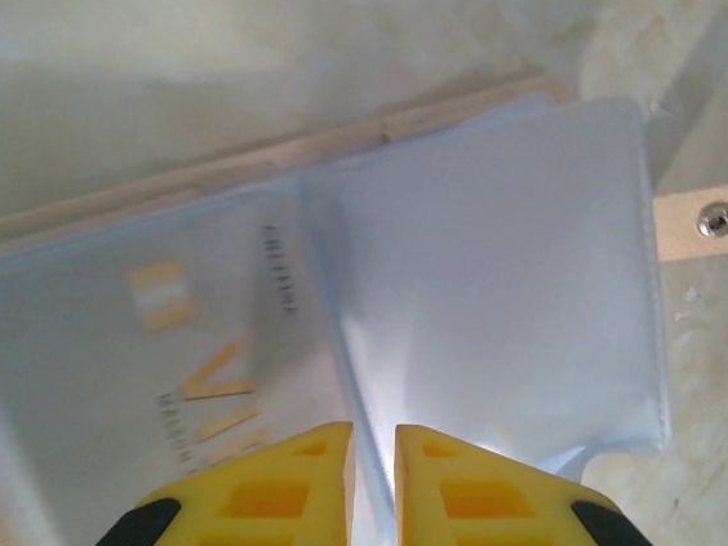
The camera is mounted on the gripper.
| estimated 3D distance, point (354, 297) to point (293, 414) | 0.027 metres. |
| camera range to point (297, 167) | 0.107 metres. |
| estimated 3D distance, point (376, 346) to point (297, 167) | 0.042 metres. |
| depth at point (293, 414) | 0.101 metres. |
